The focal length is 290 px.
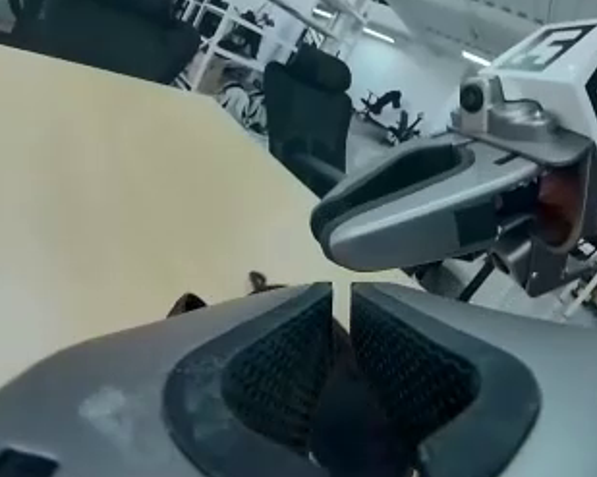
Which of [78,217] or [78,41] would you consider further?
[78,41]

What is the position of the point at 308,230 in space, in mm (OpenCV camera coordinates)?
(13, -10, 423)

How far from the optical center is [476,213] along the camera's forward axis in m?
0.116

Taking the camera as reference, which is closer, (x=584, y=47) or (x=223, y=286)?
(x=584, y=47)

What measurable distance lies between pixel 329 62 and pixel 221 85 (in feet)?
6.821

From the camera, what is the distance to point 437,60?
3599 millimetres

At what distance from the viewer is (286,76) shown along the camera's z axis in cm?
100.6

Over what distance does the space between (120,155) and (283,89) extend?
0.821 metres

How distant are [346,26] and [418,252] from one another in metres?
4.269

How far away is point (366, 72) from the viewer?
4337mm

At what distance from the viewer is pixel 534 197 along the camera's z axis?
4.78 inches

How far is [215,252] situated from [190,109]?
0.408 meters

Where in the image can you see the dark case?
[350,431]

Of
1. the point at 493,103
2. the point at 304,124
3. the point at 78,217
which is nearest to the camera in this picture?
the point at 493,103

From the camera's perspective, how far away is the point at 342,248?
0.434 ft

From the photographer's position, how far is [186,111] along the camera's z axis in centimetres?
54.8

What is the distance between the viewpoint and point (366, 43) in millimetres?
4115

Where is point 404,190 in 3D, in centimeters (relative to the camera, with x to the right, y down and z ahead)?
(5.0, -2.1, 13.1)
